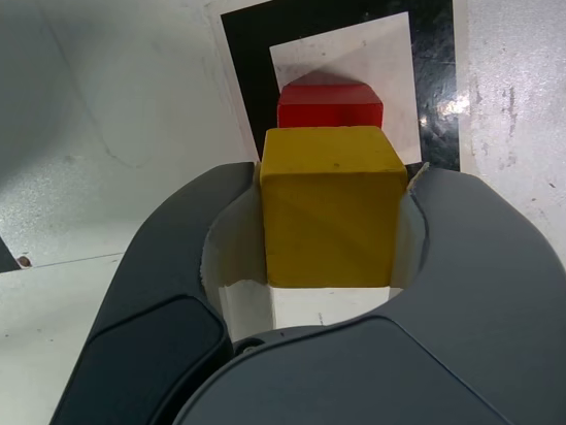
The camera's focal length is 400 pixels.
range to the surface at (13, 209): 23.0 centimeters
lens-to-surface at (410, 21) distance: 17.4 centimeters
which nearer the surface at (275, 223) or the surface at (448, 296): the surface at (448, 296)
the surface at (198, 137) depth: 20.4 centimeters
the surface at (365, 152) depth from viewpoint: 11.1 centimeters
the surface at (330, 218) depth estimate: 10.7 centimeters
